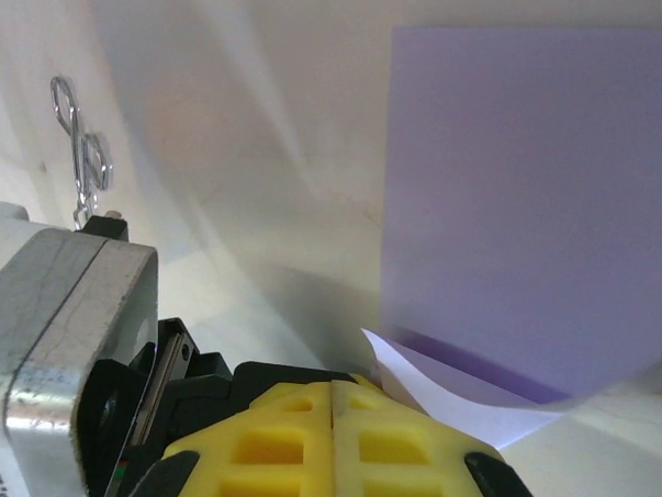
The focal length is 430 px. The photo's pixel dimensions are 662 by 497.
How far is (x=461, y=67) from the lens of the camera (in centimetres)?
9.2

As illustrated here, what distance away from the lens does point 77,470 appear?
74 millimetres

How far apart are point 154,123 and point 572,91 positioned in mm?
211

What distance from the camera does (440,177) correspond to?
0.105m

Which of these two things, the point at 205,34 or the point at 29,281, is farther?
the point at 205,34

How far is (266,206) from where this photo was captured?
170mm

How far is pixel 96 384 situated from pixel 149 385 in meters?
0.072

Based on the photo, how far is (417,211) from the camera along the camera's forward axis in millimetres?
114

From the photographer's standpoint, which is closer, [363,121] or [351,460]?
[351,460]

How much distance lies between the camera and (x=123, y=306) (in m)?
0.079

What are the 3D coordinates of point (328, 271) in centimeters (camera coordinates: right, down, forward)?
(-0.1, 0.8, 15.1)

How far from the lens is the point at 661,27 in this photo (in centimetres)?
6.7

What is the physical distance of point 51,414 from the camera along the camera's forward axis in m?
0.065

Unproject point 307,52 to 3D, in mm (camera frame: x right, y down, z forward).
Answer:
(-7, -58, 126)

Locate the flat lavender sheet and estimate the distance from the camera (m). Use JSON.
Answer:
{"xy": [526, 206], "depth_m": 0.091}

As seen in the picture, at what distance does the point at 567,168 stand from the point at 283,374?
99 millimetres

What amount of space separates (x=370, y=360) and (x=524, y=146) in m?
0.089

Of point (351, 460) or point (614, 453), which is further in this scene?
point (614, 453)
